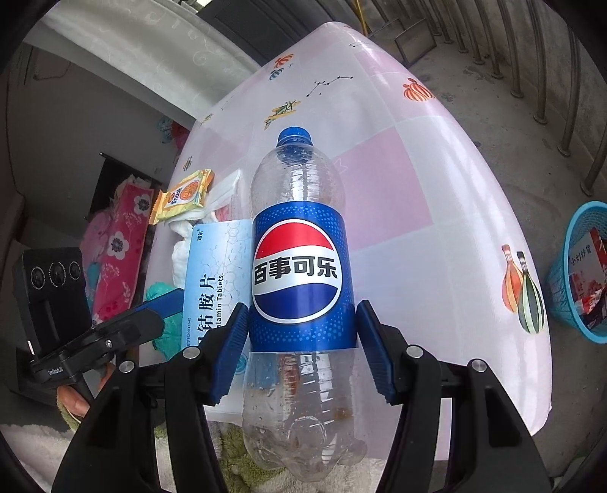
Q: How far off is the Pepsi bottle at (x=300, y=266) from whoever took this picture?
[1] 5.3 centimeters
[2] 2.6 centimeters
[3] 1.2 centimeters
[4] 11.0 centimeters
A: [4]
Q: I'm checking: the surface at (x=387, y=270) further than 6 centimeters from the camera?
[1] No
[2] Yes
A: [2]
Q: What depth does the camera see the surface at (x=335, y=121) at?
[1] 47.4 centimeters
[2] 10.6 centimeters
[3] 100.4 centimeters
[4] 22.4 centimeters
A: [4]
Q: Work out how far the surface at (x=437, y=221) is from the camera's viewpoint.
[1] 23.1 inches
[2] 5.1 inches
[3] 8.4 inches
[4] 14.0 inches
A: [2]
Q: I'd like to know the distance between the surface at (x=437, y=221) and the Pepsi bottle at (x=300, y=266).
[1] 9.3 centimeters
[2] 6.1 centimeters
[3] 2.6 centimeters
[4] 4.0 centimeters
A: [1]
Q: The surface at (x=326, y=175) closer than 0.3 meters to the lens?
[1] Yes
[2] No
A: [1]
